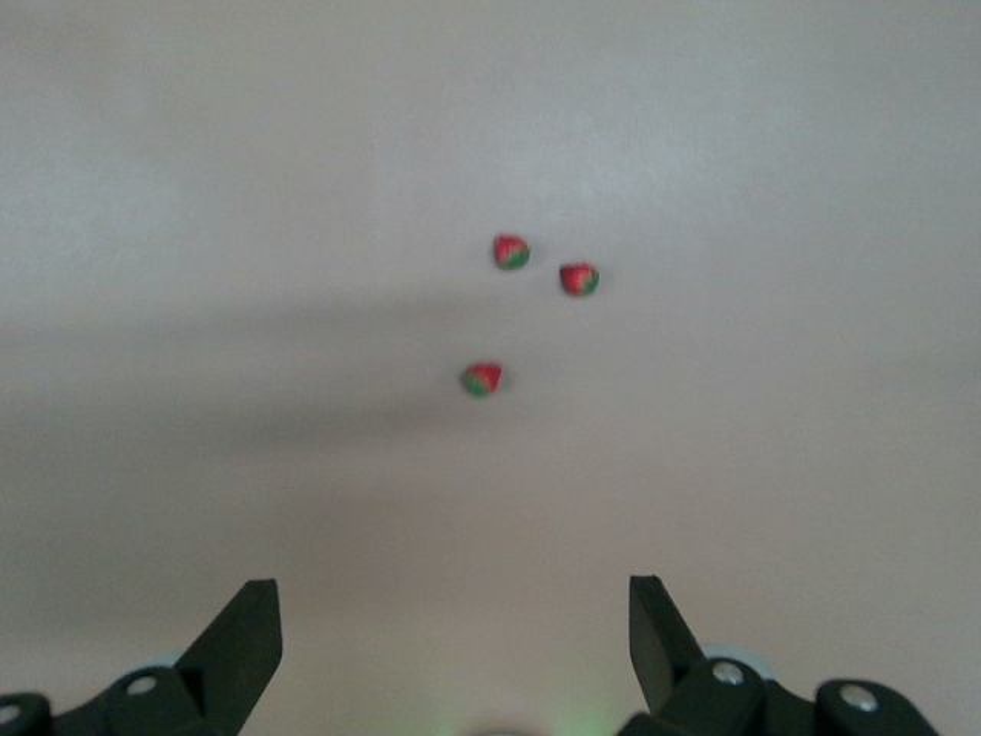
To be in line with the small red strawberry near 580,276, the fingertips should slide 94mm right.
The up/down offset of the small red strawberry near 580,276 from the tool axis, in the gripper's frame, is 101mm up.
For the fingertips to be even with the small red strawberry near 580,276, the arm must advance 402mm.
